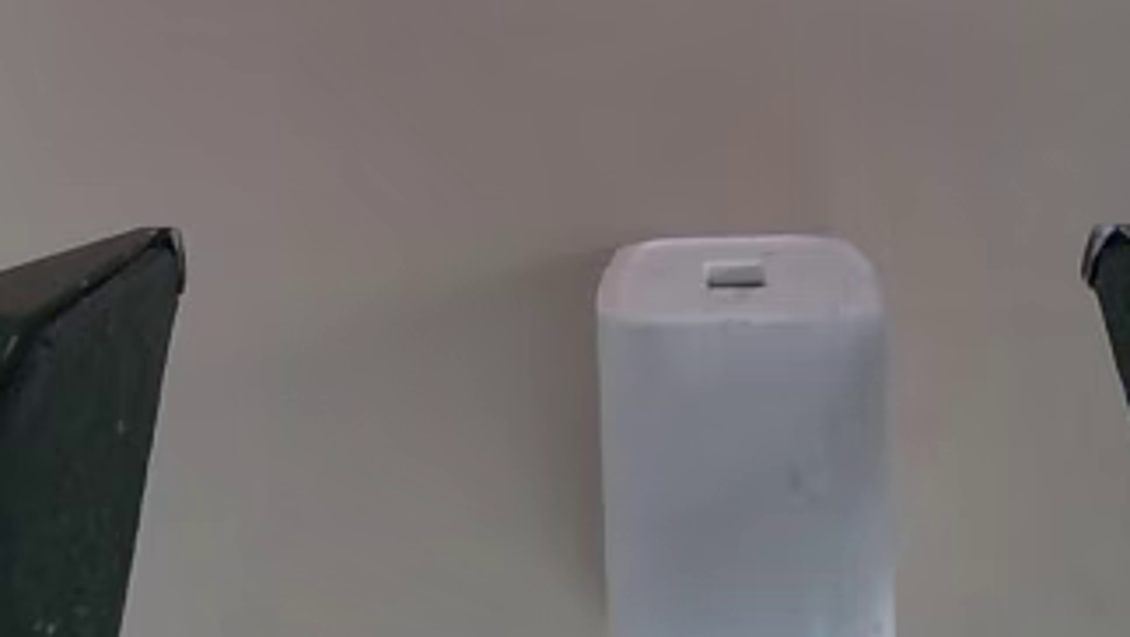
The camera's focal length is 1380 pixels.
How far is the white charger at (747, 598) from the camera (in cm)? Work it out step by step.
Physical size ≈ 2.4 cm
Opposite edges: (605, 602), (892, 595)
Apparent size = √((892 - 605)² + (602 - 595)²) = 287 px
Depth = focal length · physical size / apparent size = 1380 · 2.4 / 287 = 11.5 cm
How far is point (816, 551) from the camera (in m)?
0.11
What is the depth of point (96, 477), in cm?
8.3
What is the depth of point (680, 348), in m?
0.11
